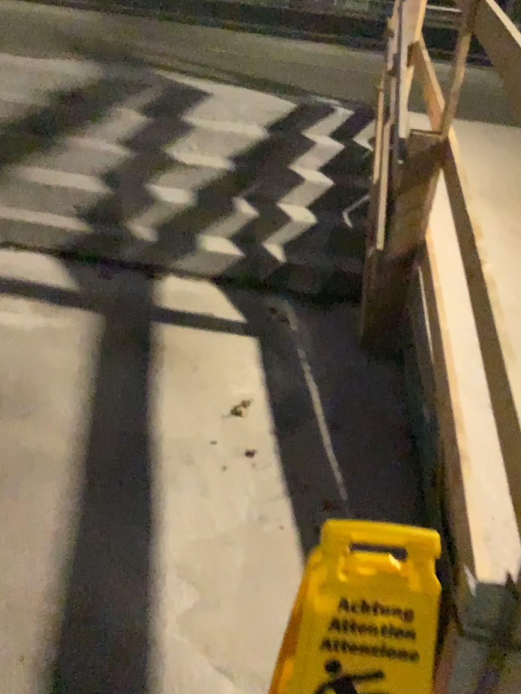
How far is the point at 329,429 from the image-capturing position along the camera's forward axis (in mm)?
2979

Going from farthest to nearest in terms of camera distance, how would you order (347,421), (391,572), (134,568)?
(347,421), (134,568), (391,572)

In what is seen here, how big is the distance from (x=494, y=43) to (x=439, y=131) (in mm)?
923

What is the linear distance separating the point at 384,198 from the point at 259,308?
0.83 metres

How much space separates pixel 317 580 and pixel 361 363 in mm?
2247

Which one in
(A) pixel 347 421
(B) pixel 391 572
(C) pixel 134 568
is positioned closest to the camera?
(B) pixel 391 572

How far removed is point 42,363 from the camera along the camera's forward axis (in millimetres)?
3186

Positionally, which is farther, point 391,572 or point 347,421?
point 347,421

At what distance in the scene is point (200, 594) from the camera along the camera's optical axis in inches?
80.2

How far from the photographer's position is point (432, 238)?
3.30 metres

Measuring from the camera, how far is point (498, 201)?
4.34 m

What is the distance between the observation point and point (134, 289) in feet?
13.4

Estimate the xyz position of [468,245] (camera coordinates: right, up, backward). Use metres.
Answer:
(0.61, 0.29, -2.32)

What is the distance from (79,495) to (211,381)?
3.26 ft

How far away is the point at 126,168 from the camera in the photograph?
4812 millimetres

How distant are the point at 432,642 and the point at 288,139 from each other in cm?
387

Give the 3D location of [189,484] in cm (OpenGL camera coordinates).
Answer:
(-23, -44, -253)

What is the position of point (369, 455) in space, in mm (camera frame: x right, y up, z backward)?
(389, -387, -2812)

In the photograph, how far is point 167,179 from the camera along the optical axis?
472 centimetres

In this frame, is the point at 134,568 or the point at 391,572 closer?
the point at 391,572

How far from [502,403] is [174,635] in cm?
96

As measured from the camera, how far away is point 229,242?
14.8 feet
